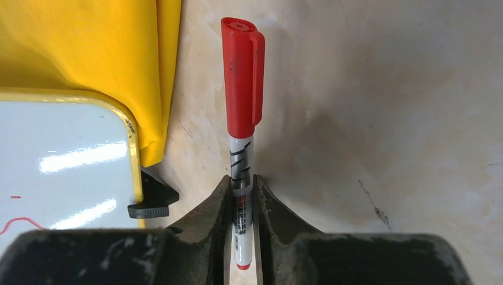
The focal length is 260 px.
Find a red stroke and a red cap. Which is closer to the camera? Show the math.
Red stroke: pixel (21, 218), depth ≈ 18.2 cm
Red cap: pixel (243, 41), depth ≈ 8.3 cm
Compare the depths: 8.3 < 18.2
Answer: red cap
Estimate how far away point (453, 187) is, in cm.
8.9
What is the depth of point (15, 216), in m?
0.180
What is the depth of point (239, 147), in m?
0.107
